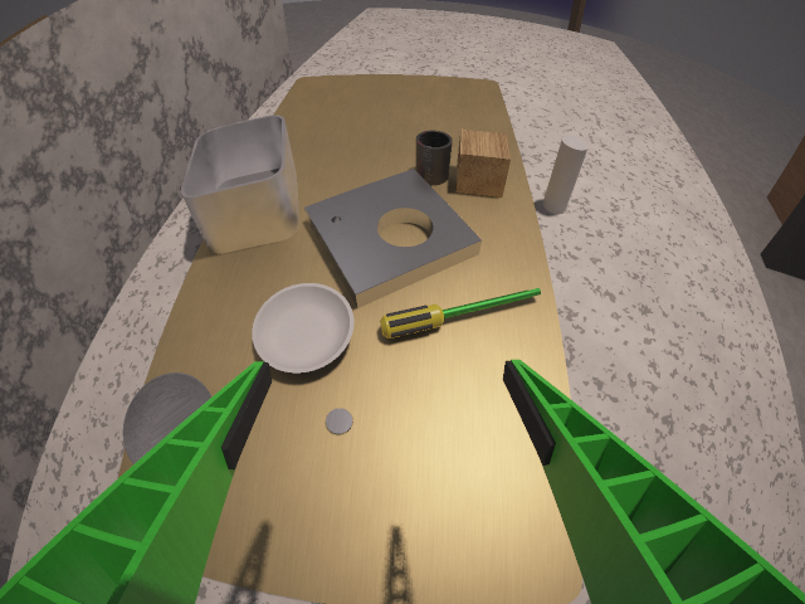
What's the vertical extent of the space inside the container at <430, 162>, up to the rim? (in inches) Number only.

1.7

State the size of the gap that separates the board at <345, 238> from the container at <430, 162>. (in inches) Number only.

0.2

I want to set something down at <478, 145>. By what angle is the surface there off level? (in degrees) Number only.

0

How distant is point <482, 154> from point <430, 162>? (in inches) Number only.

2.0

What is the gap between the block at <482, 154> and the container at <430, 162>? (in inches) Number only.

0.3

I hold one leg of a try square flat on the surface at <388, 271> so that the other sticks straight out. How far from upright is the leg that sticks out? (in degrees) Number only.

1

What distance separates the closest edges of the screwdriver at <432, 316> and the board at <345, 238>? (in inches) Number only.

0.9

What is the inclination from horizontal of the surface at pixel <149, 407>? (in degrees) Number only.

71

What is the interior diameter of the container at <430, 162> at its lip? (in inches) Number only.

1.2

